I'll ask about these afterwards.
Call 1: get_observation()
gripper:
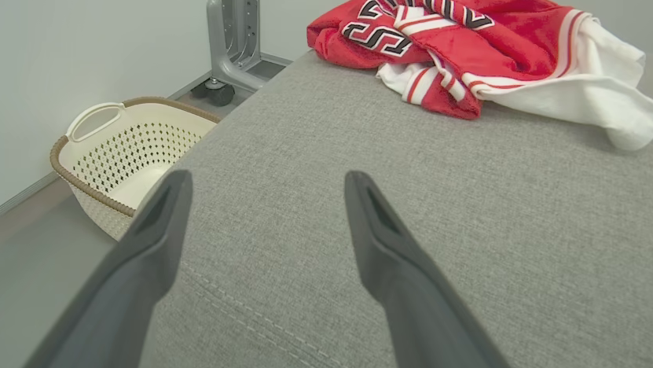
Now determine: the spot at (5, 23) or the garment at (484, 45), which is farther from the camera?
spot at (5, 23)
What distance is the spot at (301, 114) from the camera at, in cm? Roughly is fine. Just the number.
30
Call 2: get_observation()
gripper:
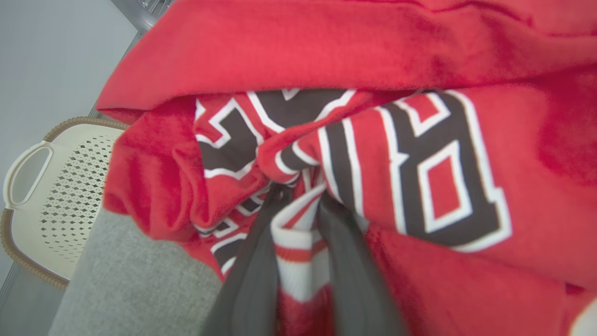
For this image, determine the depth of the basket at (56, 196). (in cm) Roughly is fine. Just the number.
39
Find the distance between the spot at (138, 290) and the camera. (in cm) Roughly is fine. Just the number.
8
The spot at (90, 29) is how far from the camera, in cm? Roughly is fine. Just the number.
41
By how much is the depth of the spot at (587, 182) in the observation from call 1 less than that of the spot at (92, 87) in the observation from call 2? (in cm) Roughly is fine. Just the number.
18
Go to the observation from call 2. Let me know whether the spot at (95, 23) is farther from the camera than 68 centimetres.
no
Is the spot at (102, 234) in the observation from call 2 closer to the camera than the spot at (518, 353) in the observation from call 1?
yes
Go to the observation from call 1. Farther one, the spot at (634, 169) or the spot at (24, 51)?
spot at (24, 51)
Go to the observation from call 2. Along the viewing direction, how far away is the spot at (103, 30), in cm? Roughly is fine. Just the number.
44
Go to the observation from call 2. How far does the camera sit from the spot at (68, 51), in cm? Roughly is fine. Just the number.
39
